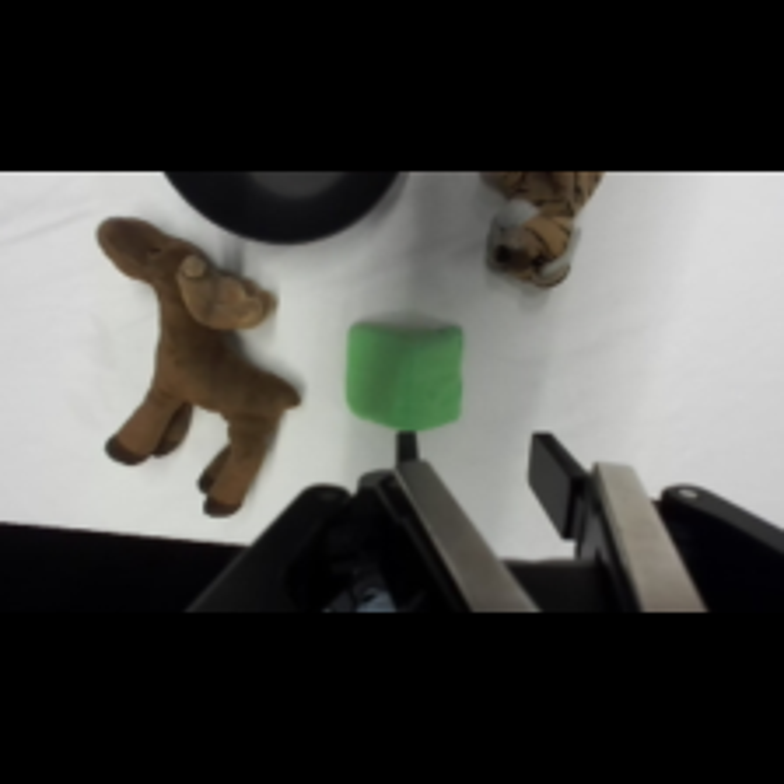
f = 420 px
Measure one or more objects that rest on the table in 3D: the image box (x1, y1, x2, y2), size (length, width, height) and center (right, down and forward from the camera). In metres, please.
- brown moose plush toy: [98, 220, 301, 518]; [0.218, 0.136, 0.064]; [-0.145, -0.011, 0.337] m
- green block: [346, 326, 466, 430]; [0.098, 0.084, 0.043]; [0.012, -0.012, 0.354] m

